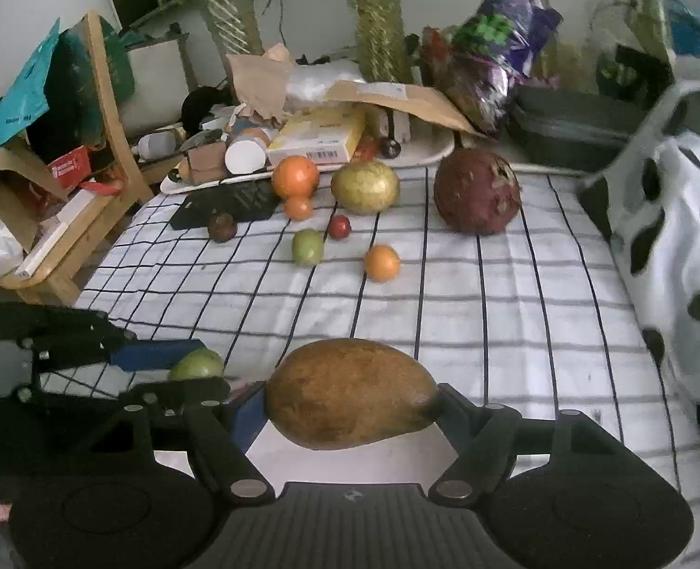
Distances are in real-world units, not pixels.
The distance separating pixel 195,208 and pixel 398,37 is roughly 36.0 cm.
A string stretched from pixel 174,203 to pixel 232,40 would measure 28.1 cm.
Of pixel 418,228 and pixel 271,27, the more distant from the viewpoint is pixel 271,27.
Looking through the camera, pixel 404,350 is about 23.0 cm away.
Along the camera's viewing axis, pixel 398,37 is 39.8 cm out.
The range from the camera to pixel 195,208 is 39.8 cm.
